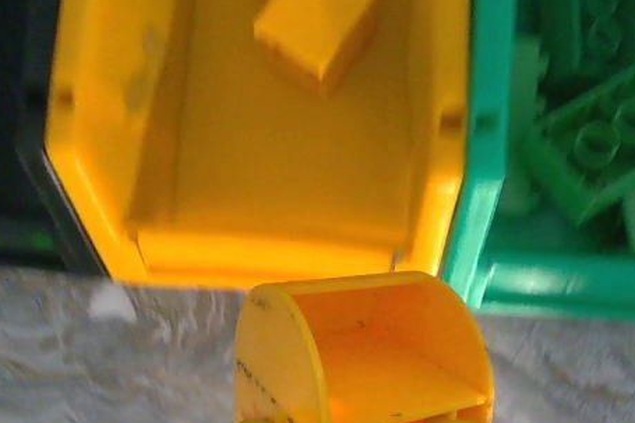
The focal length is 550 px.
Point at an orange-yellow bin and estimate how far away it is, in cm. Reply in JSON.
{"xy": [208, 172], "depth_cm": 23.4}
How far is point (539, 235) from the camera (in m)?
0.20
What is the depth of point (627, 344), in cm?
22.7
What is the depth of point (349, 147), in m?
0.23
